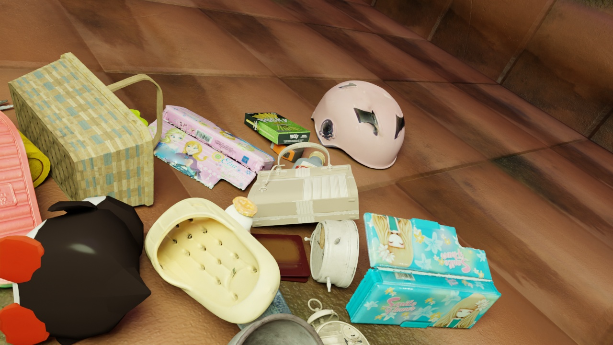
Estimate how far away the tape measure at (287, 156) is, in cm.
94.8
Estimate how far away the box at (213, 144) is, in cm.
82.9
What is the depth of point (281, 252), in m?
0.674
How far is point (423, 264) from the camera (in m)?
0.620
